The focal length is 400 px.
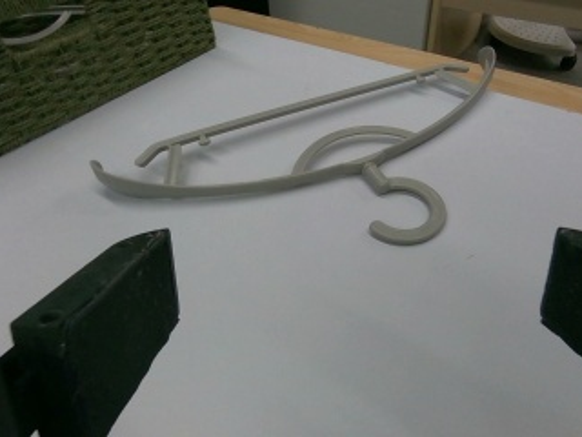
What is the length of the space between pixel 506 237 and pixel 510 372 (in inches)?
3.85

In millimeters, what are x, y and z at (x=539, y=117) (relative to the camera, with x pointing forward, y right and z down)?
(353, 234, -95)

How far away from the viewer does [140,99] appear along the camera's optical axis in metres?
0.455

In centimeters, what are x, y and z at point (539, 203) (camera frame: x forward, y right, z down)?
(28.0, 18.5, -1.2)

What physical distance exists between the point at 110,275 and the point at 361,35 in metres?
1.700

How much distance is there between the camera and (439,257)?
0.847 ft

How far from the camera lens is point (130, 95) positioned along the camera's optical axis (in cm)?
46.2

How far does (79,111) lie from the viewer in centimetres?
43.4

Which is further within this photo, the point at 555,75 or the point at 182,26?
the point at 555,75

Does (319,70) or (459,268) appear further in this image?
(319,70)

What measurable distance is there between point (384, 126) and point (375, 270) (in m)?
0.168

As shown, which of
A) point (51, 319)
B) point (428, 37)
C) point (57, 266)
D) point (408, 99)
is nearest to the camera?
point (51, 319)

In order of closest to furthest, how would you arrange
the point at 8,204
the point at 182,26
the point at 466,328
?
the point at 466,328 < the point at 8,204 < the point at 182,26

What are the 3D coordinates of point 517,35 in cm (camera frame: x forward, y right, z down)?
(155.8, 94.0, -76.0)

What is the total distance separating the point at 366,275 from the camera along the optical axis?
0.838 feet

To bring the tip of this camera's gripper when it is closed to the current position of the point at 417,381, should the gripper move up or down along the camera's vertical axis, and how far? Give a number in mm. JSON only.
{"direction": "down", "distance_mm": 80}

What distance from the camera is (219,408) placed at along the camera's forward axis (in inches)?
8.24

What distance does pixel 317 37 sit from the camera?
560 millimetres

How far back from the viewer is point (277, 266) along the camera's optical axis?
26.9 cm

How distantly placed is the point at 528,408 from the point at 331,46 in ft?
1.590

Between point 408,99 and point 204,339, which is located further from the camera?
point 408,99

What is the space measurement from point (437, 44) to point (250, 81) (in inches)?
49.47

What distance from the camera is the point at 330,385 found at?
0.689 feet

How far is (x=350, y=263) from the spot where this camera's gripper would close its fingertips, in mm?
156

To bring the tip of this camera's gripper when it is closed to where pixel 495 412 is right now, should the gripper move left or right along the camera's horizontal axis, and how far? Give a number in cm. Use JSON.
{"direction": "right", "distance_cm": 8.4}

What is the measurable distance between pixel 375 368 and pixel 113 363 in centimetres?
17.0

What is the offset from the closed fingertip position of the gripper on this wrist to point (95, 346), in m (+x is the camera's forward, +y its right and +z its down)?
(-0.044, -0.050, 0.015)
